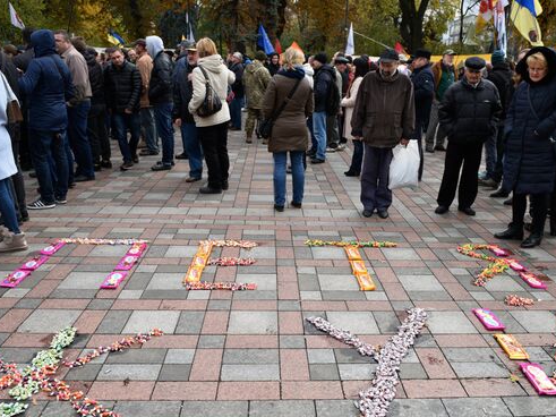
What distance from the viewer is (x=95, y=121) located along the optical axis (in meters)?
9.11

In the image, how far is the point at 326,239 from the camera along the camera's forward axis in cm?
589

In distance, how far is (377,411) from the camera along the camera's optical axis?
2.92m

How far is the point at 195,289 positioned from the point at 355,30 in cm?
4459

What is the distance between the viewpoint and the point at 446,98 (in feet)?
21.9

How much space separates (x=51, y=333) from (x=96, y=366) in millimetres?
604

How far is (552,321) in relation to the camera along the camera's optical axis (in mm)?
4047

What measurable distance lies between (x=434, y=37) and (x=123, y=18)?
26.6 m

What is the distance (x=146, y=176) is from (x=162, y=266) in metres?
4.35

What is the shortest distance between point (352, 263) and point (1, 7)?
29.3m

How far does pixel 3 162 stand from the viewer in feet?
17.3

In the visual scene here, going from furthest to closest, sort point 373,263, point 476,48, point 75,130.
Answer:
point 476,48, point 75,130, point 373,263

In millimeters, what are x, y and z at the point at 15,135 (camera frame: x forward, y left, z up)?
(6405, 3092, 861)

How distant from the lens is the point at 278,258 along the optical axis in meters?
5.29

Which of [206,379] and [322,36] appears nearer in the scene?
[206,379]

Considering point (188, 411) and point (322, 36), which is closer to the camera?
point (188, 411)

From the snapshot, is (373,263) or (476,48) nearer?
(373,263)

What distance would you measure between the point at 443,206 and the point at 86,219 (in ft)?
15.0

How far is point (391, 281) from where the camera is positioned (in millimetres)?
4758

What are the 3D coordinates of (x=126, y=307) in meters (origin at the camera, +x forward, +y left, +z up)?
(4.20, 1.18, -0.77)

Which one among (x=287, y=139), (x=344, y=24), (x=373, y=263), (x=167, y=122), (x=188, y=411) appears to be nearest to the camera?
(x=188, y=411)

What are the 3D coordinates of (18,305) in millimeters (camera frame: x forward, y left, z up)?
(4229, 2016, -754)

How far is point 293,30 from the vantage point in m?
57.2
